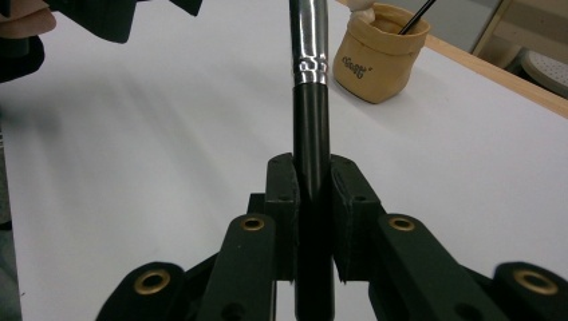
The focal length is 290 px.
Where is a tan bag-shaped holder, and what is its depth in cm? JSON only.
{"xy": [377, 54], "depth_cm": 28.0}
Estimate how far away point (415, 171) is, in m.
0.254
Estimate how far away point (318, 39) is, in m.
0.086
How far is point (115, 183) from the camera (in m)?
0.222
